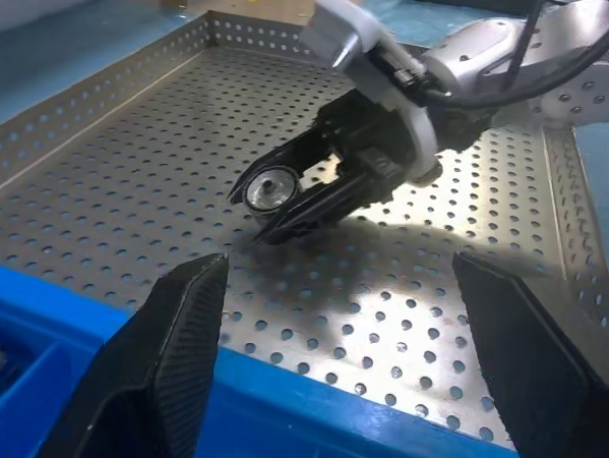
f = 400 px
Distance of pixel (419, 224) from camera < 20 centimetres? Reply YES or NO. NO
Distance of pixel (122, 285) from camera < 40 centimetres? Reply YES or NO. YES
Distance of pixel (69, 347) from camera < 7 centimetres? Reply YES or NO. NO
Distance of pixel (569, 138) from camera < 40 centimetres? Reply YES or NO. YES
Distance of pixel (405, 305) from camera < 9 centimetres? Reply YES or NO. NO
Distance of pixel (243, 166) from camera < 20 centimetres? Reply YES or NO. NO
